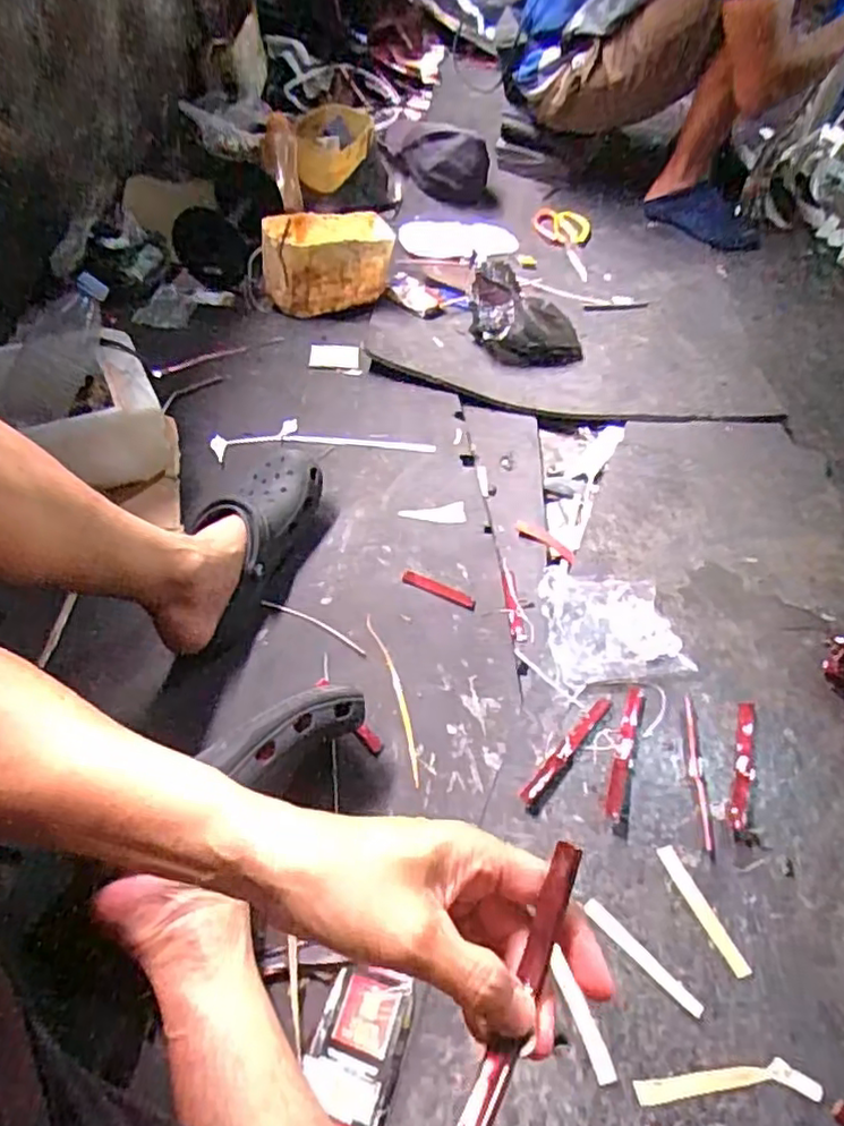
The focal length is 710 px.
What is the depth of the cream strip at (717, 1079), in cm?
49.1
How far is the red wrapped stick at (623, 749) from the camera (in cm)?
64.6
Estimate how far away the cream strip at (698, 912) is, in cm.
56.4
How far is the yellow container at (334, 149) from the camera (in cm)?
130.4
